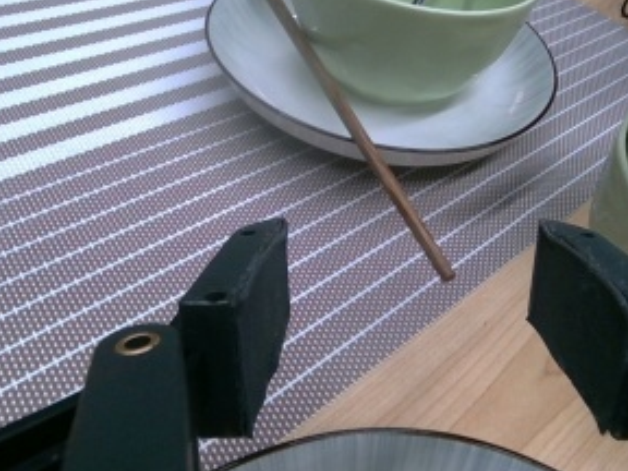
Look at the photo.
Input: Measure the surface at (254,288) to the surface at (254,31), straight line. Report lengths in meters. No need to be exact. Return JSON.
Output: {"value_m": 0.22}
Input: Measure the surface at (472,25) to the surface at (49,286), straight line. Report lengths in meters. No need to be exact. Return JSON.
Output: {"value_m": 0.18}
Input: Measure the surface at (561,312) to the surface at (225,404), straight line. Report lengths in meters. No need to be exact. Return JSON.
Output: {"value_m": 0.06}
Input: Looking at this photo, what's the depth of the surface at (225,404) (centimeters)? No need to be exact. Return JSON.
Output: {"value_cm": 7}
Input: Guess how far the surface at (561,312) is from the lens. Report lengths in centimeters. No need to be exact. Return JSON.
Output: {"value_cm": 9}
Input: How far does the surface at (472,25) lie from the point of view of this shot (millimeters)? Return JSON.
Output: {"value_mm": 179}
